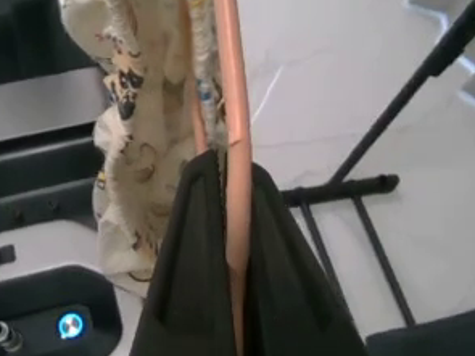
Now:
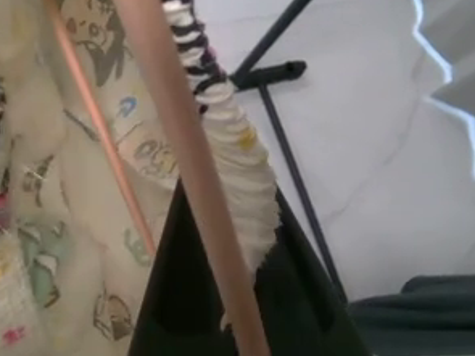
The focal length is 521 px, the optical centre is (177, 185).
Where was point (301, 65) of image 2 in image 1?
[394, 178]
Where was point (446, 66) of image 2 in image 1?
out of view
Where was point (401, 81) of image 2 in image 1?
out of view
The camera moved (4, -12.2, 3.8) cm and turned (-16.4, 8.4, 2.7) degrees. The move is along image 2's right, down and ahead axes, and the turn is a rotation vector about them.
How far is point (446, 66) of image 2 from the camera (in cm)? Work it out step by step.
In image 1: out of view, so can't triangulate
Depth by eye ≈ 142.2 cm
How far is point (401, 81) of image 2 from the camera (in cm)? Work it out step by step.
In image 1: out of view, so can't triangulate
Depth by eye ≈ 139.4 cm
